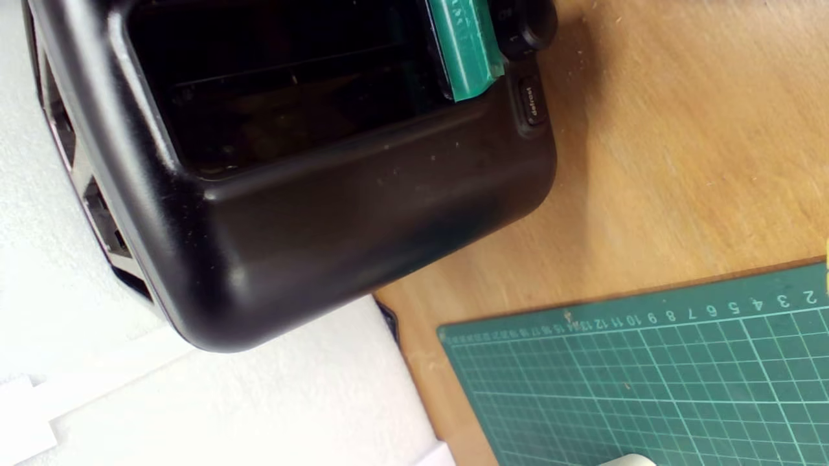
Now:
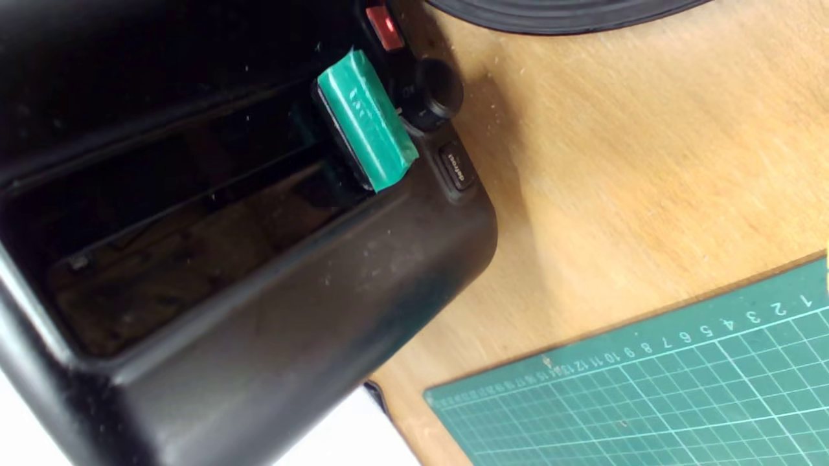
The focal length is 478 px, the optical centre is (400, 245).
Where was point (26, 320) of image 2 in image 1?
[143, 124]
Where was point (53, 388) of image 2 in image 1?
[153, 189]
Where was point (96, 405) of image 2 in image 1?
[189, 212]
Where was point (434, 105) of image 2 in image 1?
[527, 32]
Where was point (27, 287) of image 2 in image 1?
[149, 96]
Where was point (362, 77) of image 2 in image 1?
out of view
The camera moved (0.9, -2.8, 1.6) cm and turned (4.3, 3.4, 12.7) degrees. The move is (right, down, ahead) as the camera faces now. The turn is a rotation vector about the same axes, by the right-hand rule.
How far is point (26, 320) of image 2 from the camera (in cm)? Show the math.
In image 1: (143, 124)
Lens distortion: small
With the camera's turn undone = (143, 124) rotated by (-4.3, -3.4, -12.7) degrees = (92, 221)
Shift in y = 221 - 320 = -99 px
Pixels from centre = 221 - 245 = -24 px
Depth = (focal length * move down - pixels from centre * move ahead) / shift = (478 * (-2.8) - (-24) * 1.6) / (-99) = (-1338.4 - (-38.4)) / (-99) = -1300 / (-99) = 13.1 cm
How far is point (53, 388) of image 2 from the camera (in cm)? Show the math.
In image 1: (153, 189)
Lens distortion: small
With the camera's turn undone = (153, 189) rotated by (-4.3, -3.4, -12.7) degrees = (114, 284)
Shift in y = 284 - 388 = -104 px
Pixels from centre = 284 - 245 = 39 px
Depth = (focal length * move down - pixels from centre * move ahead) / shift = (478 * (-2.8) - 39 * 1.6) / (-104) = (-1338.4 - 62.4) / (-104) = -1400.8 / (-104) = 13.5 cm
